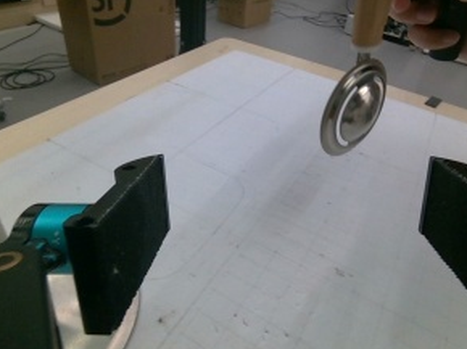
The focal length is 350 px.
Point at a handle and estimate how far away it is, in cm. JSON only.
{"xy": [369, 7], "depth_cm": 19.6}
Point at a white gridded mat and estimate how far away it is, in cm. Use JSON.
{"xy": [258, 208], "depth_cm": 34.3}
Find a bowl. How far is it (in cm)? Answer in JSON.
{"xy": [353, 116], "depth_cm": 23.0}
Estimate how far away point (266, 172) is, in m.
0.389
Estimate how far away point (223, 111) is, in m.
0.484
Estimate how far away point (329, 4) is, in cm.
368.6
